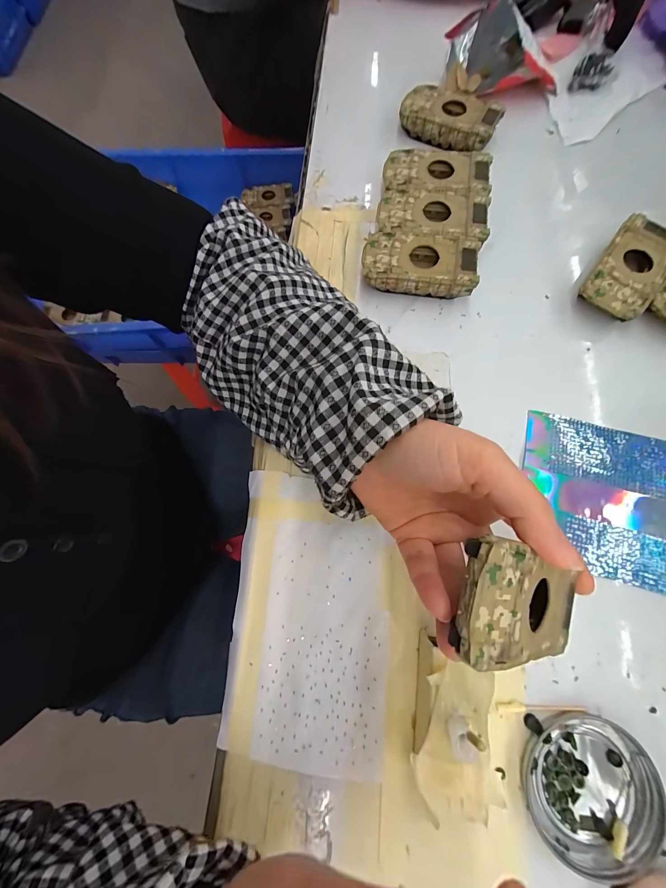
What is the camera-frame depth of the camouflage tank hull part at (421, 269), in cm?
28.5
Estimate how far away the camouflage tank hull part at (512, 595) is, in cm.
14.0
